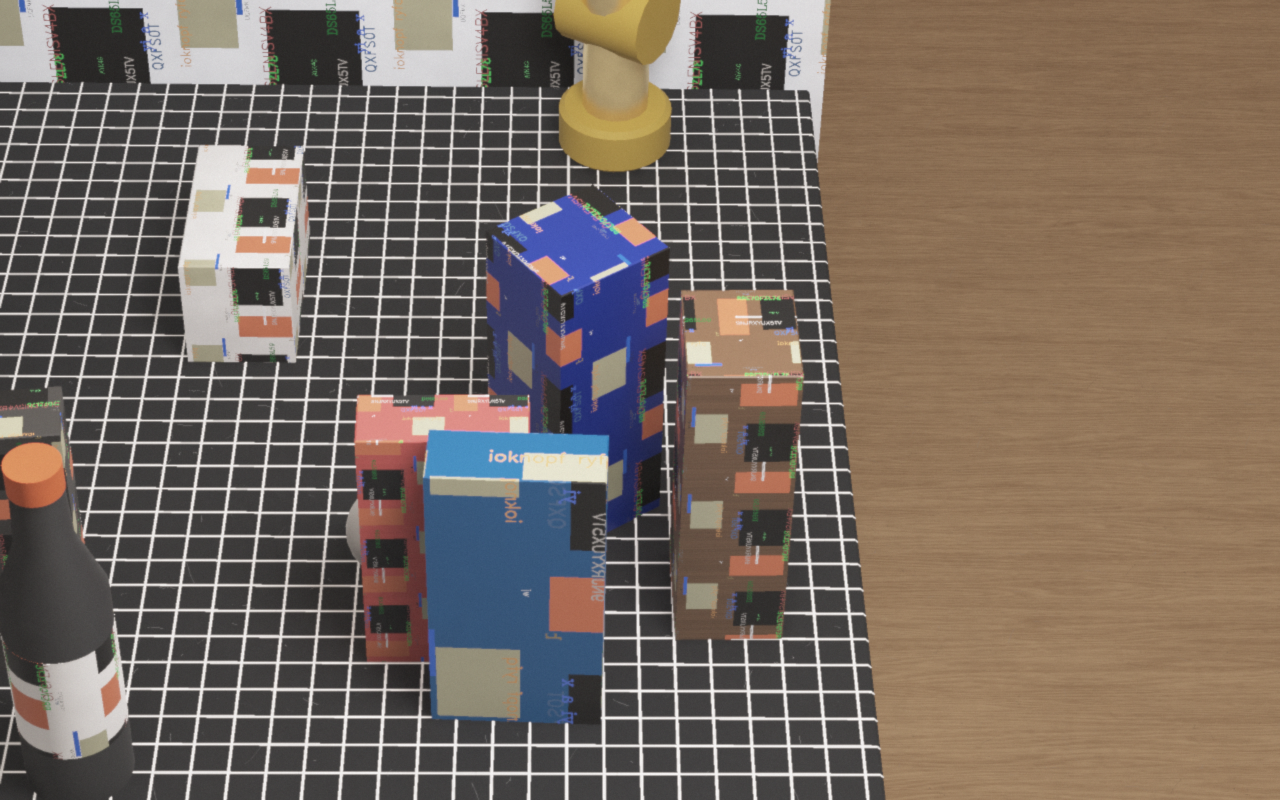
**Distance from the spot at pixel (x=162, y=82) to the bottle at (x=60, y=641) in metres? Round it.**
~0.7 metres

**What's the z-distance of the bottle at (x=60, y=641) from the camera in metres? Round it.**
~1.5 metres

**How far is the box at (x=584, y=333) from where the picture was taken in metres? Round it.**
~1.6 metres

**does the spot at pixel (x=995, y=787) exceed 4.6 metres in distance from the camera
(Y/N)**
N

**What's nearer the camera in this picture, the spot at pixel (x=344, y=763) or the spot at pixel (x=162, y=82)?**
the spot at pixel (x=344, y=763)

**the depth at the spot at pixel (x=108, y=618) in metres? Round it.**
~1.5 metres

